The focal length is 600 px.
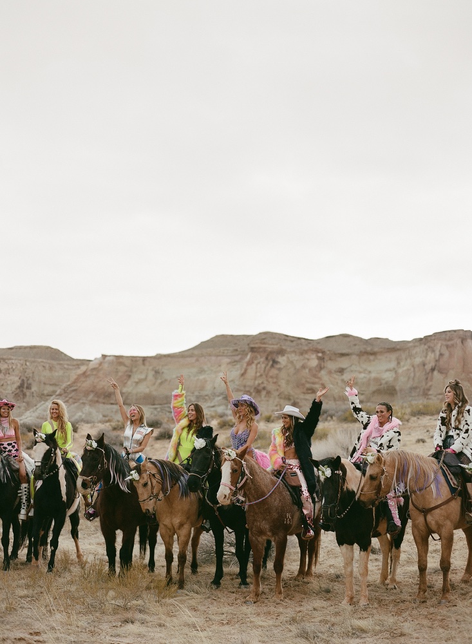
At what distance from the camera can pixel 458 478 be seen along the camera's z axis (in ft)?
25.4

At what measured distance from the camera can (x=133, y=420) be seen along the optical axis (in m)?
9.78

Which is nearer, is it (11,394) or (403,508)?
(403,508)

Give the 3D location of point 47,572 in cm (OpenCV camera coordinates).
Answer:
(-280, 372, 895)

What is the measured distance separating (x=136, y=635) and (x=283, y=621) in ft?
5.70

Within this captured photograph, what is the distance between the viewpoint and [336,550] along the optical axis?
38.2ft

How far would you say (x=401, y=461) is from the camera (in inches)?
298

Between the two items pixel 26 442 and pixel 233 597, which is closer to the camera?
pixel 233 597

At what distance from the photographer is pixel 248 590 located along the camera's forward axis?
8555 millimetres

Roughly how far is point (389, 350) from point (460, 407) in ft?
156

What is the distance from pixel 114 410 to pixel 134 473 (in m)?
44.7

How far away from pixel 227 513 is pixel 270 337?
54.3 m

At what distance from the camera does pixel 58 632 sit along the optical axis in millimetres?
6555

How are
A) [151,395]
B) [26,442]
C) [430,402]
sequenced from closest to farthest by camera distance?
[26,442] < [430,402] < [151,395]

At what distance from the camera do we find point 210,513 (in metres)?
8.79

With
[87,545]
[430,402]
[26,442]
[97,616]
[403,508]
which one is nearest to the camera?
[97,616]

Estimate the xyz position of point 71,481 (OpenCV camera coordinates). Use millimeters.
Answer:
(-2682, 2603, 9844)

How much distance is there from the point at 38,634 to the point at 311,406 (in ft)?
14.4

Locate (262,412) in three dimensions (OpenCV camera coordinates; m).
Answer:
(2.05, 7.03, 46.84)

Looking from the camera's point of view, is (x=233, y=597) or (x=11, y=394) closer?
(x=233, y=597)

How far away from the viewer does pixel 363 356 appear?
54.5 meters

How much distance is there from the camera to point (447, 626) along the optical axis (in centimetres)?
676

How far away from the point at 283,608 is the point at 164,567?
3282 millimetres
